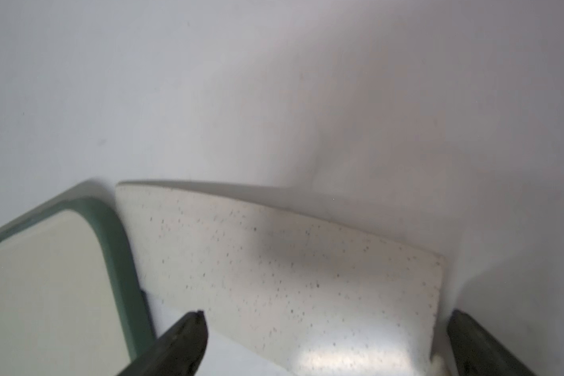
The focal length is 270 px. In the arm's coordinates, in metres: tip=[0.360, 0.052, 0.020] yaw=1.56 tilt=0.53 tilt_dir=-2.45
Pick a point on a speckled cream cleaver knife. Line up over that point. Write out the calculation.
Speckled cream cleaver knife: at (287, 288)
Spot straight below the gripper: (334, 303)
Gap right in the picture ≈ -0.022 m
Gap up in the picture ≈ 0.002 m
Picture right, in the arm's axes = (cos(yaw), sin(yaw)) = (cos(1.56), sin(1.56)) = (0.011, 1.000)
Picture up, in the arm's axes = (-sin(yaw), cos(yaw)) = (-1.000, 0.011)
Move = gap right × picture right + gap up × picture up = -0.022 × (0.011, 1.000) + 0.002 × (-1.000, 0.011) = (-0.002, -0.022) m
New position = tip + move = (0.360, 0.052) + (-0.002, -0.022) = (0.358, 0.030) m
Length of the move = √((-0.002)² + (-0.022)²) = 0.022 m
Already lined up (within 0.02 m)? 0.022 ≥ 0.02, so no
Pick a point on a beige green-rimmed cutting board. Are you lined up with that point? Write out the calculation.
Beige green-rimmed cutting board: at (18, 302)
Spot straight below the gripper: (334, 303)
Gap right in the picture ≈ -0.251 m
Gap up in the picture ≈ -0.047 m
Picture right, in the arm's axes = (cos(yaw), sin(yaw)) = (cos(1.56), sin(1.56)) = (0.011, 1.000)
Picture up, in the arm's axes = (-sin(yaw), cos(yaw)) = (-1.000, 0.011)
Move = gap right × picture right + gap up × picture up = -0.251 × (0.011, 1.000) + (-0.047) × (-1.000, 0.011) = (0.044, -0.252) m
New position = tip + move = (0.360, 0.052) + (0.044, -0.252) = (0.404, -0.200) m
Length of the move = √(0.044² + (-0.252)²) = 0.256 m
Lined up (within 0.02 m)? 0.256 ≥ 0.02, so no
